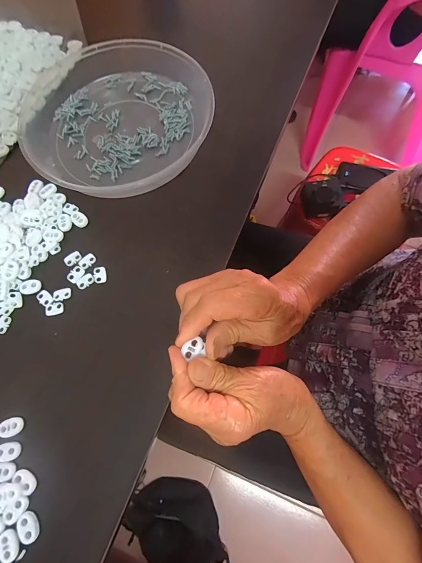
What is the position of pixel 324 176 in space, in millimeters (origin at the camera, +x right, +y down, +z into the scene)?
(271, -250, 698)

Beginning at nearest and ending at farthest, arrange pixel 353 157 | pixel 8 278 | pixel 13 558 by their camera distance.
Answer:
pixel 13 558, pixel 8 278, pixel 353 157

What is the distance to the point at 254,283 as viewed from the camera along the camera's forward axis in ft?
0.721

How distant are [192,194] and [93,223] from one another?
0.125 meters

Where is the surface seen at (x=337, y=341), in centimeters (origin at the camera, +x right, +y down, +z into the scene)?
(14.0, 6.6, 32.4)

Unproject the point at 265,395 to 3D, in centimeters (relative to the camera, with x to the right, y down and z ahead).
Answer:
(4.0, 8.4, 21.6)

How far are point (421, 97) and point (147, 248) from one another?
1.221 meters

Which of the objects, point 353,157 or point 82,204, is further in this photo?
point 353,157

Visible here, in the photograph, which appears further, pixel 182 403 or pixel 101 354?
pixel 101 354

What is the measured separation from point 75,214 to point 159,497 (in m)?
0.883

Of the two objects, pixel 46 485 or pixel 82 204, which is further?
pixel 82 204

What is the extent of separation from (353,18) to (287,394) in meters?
1.034

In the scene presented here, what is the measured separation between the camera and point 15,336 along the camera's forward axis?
30.4 centimetres

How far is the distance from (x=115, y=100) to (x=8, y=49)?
7.94 inches

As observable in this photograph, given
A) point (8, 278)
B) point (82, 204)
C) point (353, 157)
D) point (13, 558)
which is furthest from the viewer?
point (353, 157)

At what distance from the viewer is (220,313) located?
0.707 ft

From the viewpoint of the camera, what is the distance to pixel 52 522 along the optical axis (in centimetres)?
25.3

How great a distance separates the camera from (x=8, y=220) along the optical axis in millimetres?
335

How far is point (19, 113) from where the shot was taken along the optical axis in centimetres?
40.0

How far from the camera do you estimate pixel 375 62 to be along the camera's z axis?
0.871 meters

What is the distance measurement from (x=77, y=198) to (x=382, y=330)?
361mm

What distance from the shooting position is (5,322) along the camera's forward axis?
309mm

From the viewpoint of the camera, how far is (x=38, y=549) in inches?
9.58
